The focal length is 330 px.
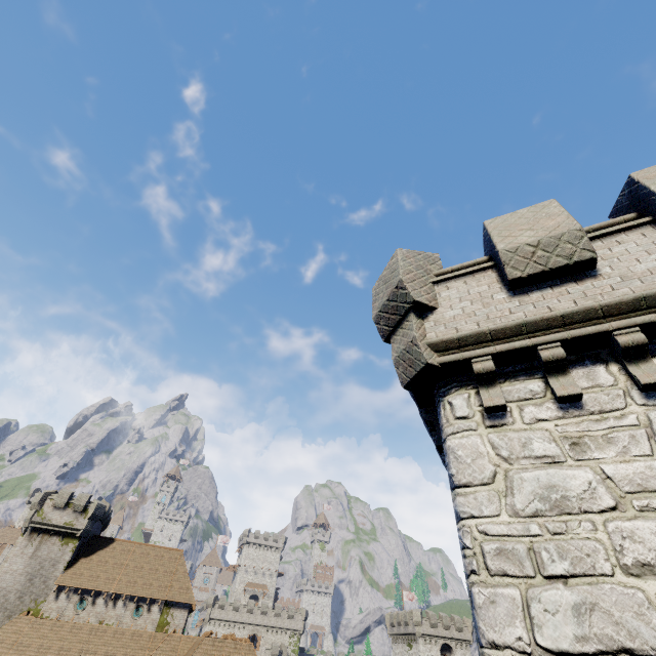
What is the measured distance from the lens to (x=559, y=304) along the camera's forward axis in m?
5.47

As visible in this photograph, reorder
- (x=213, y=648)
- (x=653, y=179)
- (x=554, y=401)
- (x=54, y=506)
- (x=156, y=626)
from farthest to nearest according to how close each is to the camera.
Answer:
(x=54, y=506)
(x=156, y=626)
(x=213, y=648)
(x=653, y=179)
(x=554, y=401)

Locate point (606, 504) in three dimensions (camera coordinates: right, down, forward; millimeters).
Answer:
(3321, 2110, 3914)

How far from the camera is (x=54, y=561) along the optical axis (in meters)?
38.0

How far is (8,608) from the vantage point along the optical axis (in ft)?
113

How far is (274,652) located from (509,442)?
281 feet

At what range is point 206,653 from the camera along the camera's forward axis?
91.6 feet

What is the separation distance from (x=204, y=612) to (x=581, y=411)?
97510 millimetres

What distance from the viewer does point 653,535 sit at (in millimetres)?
3586

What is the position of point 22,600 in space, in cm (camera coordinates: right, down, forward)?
(-3288, 2925, 3525)

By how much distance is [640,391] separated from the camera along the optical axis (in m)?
4.55

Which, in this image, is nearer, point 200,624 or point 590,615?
point 590,615

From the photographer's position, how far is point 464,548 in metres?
4.37

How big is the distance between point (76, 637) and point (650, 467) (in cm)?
5143

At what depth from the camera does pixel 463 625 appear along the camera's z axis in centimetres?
5741

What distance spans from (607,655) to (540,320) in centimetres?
405

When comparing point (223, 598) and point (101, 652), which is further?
point (223, 598)

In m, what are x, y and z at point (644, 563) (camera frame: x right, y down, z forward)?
(3.35, 2.49, 3.48)

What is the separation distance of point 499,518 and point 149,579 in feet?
170

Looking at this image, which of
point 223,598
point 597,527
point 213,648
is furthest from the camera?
point 223,598

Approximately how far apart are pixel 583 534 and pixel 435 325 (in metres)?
3.61

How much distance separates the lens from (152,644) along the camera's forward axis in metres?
35.1

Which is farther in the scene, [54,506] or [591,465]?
[54,506]
